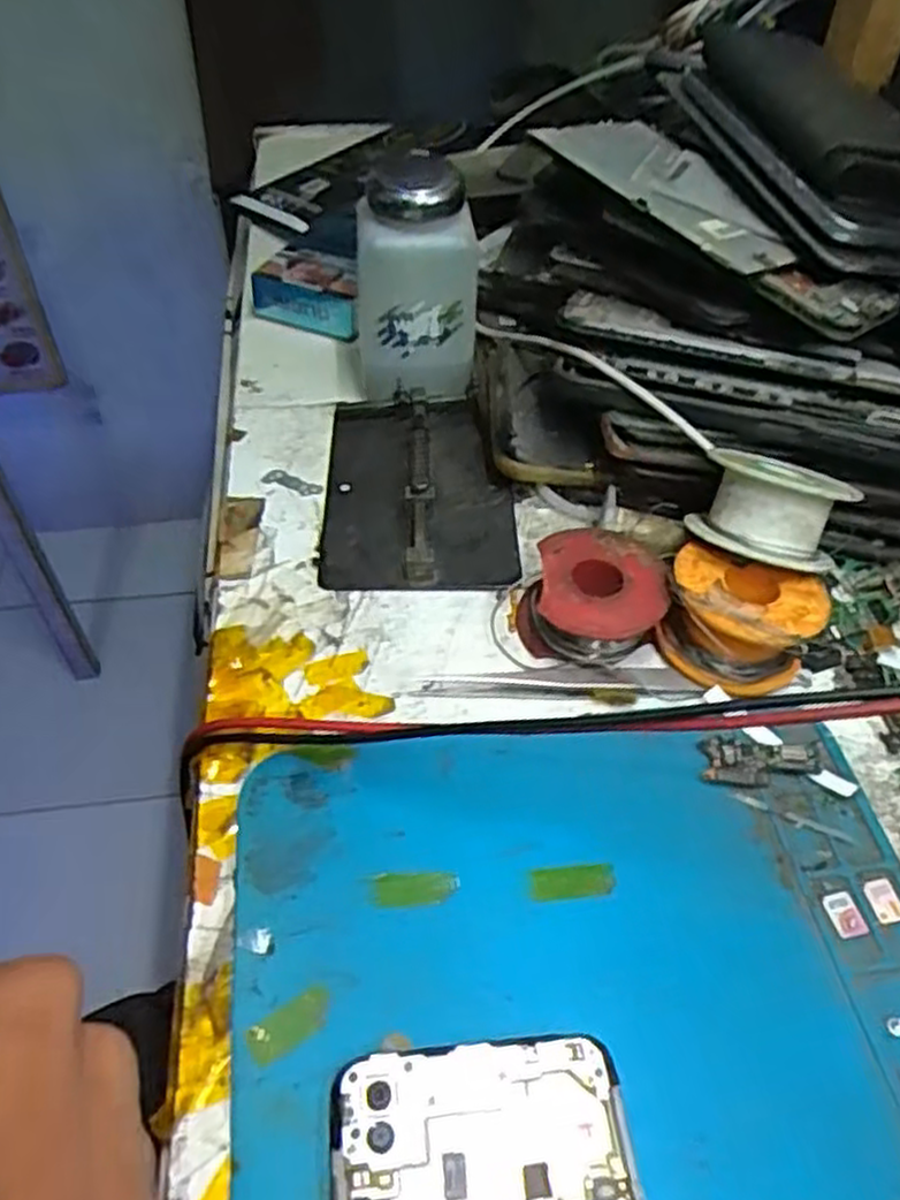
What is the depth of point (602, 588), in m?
0.301
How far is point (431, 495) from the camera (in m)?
0.361
